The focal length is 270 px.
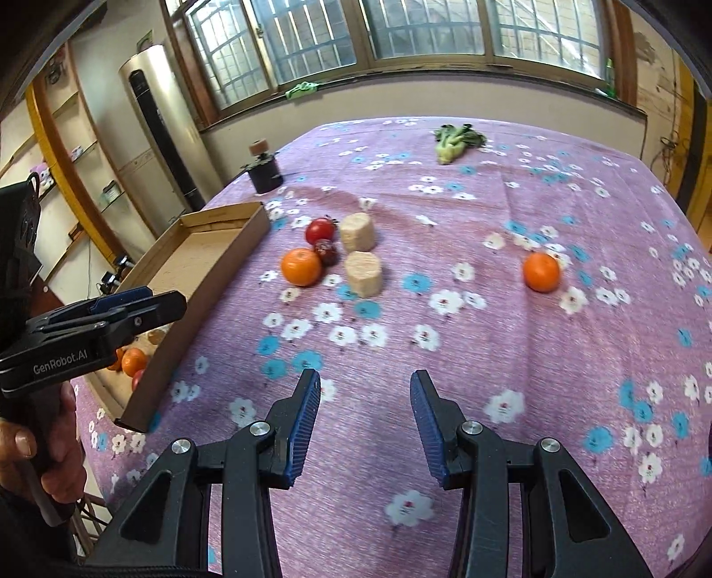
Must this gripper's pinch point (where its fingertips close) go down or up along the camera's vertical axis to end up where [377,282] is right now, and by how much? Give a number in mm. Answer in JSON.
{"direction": "up", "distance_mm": 55}

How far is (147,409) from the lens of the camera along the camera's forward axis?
18.6 centimetres

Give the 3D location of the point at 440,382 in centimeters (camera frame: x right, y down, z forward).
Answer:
(5.0, 4.9, 16.8)

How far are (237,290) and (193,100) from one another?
217.0cm

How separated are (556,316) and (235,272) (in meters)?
0.323

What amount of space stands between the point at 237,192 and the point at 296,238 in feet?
0.879

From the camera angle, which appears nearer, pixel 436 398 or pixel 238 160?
pixel 436 398

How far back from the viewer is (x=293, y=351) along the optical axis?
0.679 ft

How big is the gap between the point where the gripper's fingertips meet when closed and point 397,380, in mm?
53

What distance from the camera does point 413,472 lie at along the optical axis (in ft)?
0.444

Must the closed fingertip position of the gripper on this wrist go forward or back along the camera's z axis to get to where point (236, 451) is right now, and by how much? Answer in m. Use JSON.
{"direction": "back", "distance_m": 0.065}

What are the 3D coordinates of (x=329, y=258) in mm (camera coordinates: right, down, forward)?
(-32, -45, 256)

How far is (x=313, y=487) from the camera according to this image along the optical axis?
139 millimetres

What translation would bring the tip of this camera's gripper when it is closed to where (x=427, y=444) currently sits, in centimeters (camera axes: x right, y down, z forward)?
(2.1, 1.1, -4.6)

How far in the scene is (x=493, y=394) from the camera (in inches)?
6.06

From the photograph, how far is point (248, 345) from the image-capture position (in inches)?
8.73

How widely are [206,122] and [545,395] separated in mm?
2386

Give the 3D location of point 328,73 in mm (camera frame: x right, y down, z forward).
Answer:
(-199, -1318, 1124)

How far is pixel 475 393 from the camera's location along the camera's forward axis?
6.21 inches

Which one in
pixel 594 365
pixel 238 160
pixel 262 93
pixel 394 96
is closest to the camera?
pixel 594 365

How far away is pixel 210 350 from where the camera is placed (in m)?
0.226

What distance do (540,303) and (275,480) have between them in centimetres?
21.2

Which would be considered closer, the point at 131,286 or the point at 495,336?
the point at 495,336

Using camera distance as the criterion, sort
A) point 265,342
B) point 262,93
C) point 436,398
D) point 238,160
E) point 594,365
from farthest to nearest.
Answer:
1. point 238,160
2. point 262,93
3. point 265,342
4. point 594,365
5. point 436,398

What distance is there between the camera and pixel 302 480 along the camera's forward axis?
14.3 centimetres

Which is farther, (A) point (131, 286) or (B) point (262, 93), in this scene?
(B) point (262, 93)

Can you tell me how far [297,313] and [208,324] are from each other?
10.5cm
